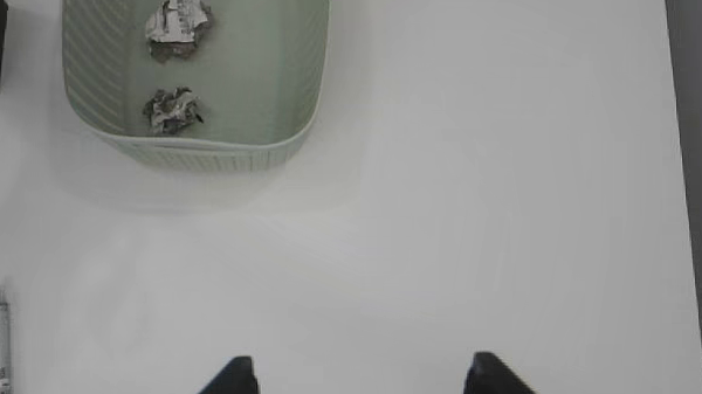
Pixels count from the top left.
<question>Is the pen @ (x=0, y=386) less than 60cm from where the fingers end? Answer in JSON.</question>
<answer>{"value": true}</answer>
